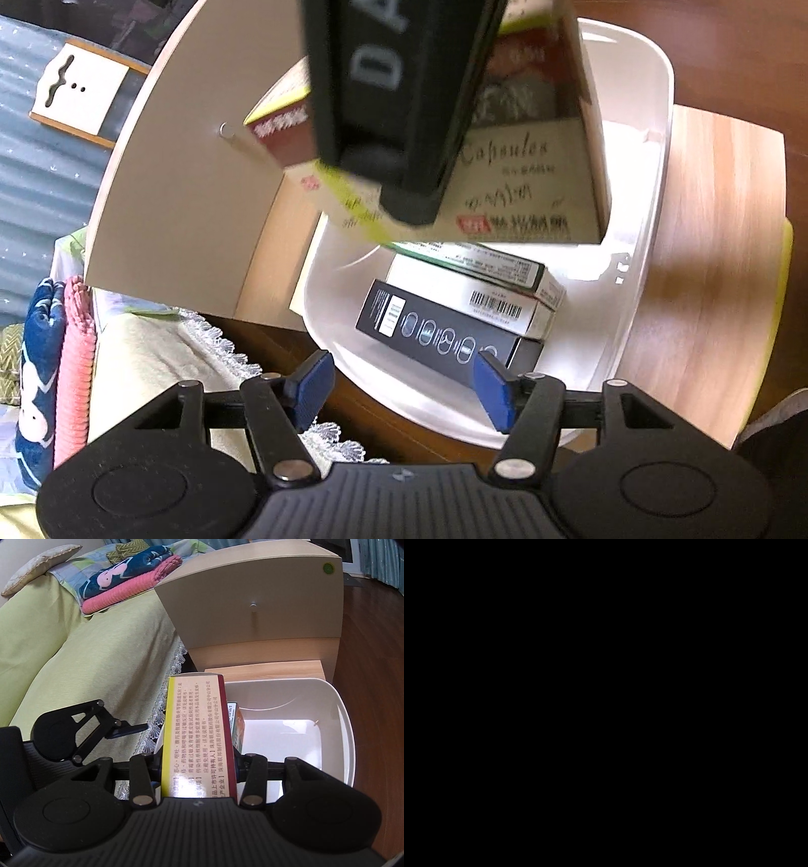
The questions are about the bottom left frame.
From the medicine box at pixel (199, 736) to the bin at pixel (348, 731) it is 222 millimeters.
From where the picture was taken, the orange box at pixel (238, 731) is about 316 millimeters away.
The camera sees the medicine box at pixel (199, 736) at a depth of 96 millimeters.
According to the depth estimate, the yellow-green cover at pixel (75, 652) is 467 millimeters from the camera.
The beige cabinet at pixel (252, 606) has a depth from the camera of 331 millimeters.
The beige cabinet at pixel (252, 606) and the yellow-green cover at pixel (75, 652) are 504 millimeters apart.
